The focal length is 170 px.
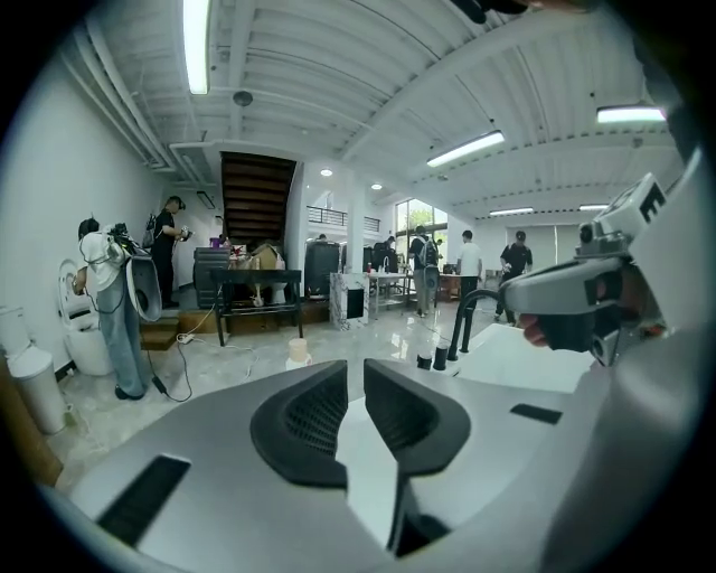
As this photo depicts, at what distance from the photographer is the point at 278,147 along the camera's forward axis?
6.333ft

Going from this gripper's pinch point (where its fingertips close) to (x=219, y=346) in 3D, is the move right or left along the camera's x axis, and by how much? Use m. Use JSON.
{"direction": "left", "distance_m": 1.567}

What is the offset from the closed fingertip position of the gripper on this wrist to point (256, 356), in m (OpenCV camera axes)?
(-1.027, 0.679, 1.369)

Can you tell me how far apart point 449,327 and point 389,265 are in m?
1.779

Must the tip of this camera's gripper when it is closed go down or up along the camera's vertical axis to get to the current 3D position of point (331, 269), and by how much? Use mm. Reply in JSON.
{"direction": "up", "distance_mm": 320}

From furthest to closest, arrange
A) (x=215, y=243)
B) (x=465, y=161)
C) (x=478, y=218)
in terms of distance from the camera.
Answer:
(x=478, y=218) > (x=465, y=161) > (x=215, y=243)

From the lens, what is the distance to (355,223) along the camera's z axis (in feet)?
9.486

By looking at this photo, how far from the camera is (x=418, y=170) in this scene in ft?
9.701

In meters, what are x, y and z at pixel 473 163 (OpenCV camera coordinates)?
(2.154, -2.237, 2.368)

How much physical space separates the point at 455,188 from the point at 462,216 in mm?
2060

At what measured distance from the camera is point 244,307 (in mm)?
1944

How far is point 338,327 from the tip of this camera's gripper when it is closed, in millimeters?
2403

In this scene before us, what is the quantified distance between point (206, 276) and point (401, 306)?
3682 millimetres

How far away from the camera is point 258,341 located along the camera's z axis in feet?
5.902

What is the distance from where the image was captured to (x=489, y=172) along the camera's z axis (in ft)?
8.306

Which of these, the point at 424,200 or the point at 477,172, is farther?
the point at 424,200

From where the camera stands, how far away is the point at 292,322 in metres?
2.451

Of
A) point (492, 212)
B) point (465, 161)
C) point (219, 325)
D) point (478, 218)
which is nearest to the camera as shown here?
point (219, 325)

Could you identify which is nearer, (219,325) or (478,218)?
(219,325)

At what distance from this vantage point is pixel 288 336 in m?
2.055

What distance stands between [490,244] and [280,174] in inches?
275.90

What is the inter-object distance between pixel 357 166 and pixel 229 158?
2.216 metres

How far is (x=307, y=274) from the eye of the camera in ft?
9.448

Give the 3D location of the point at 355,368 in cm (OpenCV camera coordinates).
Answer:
(-2.4, 78.4, 146.1)

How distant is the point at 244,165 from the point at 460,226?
6925 millimetres

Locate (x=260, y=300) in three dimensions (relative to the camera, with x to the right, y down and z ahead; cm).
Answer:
(-127.0, 21.3, 201.1)

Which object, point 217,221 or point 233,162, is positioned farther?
point 217,221
